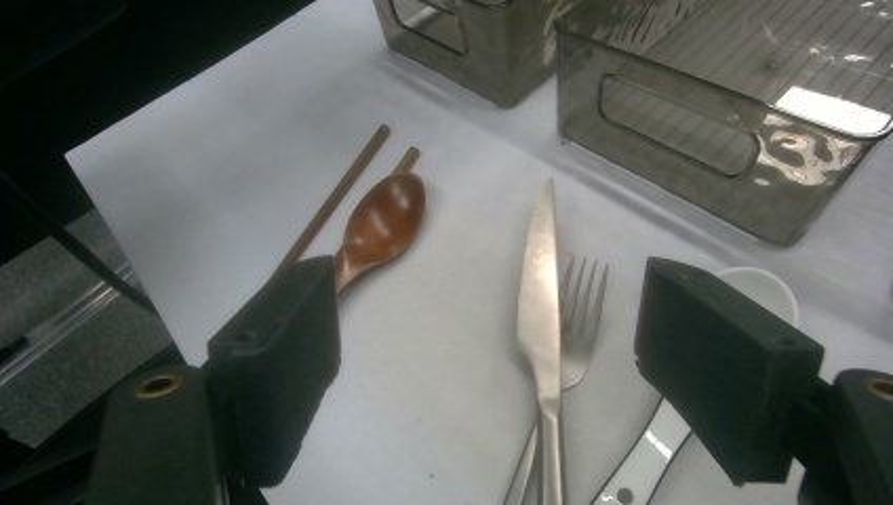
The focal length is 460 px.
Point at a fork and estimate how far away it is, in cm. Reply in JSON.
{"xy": [582, 310], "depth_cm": 23.4}
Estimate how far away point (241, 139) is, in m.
0.366
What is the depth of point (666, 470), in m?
0.187
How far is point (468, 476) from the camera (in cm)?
20.3
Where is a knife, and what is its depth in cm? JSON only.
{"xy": [538, 297], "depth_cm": 22.5}
